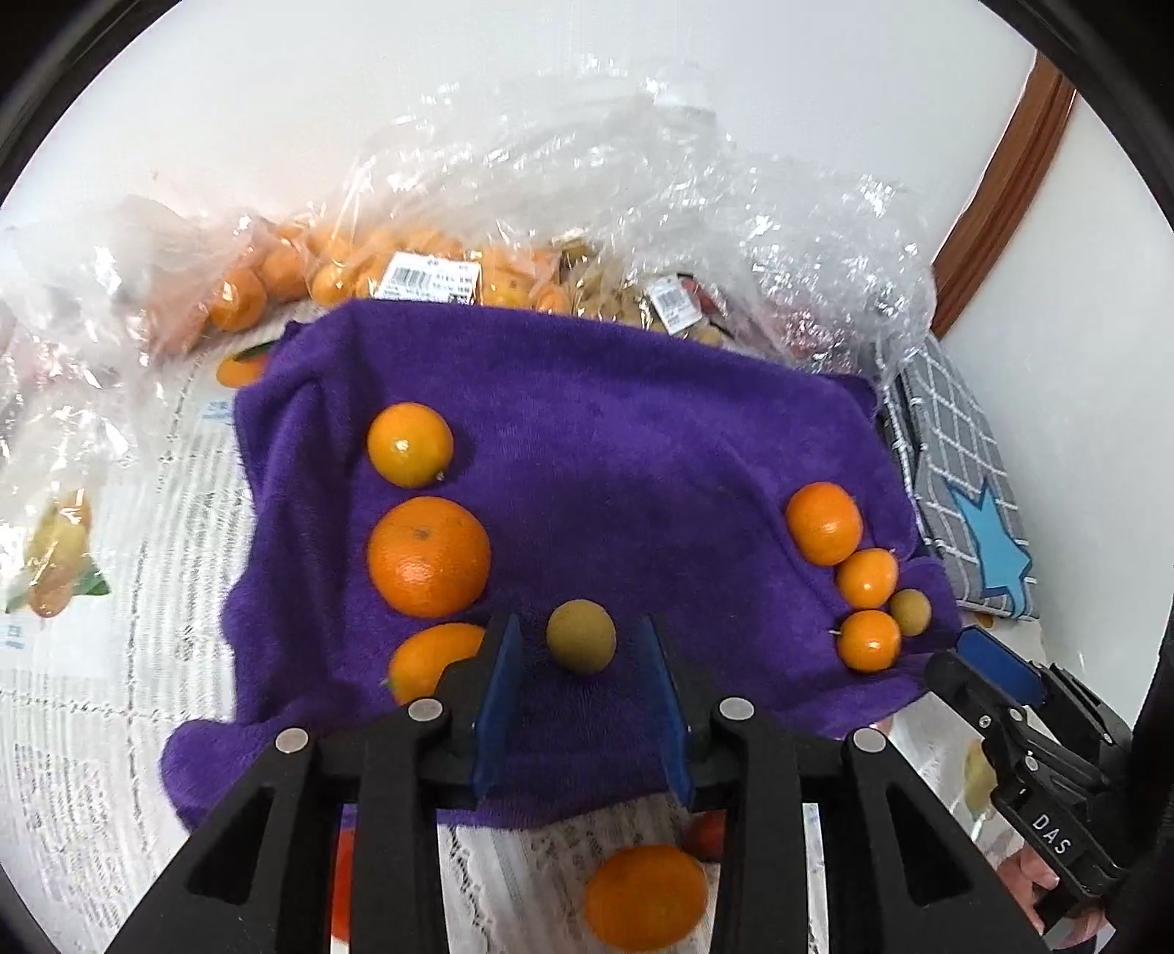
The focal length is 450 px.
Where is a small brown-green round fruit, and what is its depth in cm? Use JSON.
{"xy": [582, 637], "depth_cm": 14.5}
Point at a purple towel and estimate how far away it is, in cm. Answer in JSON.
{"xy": [624, 456], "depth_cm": 22.1}
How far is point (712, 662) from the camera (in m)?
0.17
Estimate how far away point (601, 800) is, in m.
0.12
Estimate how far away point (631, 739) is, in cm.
14.6
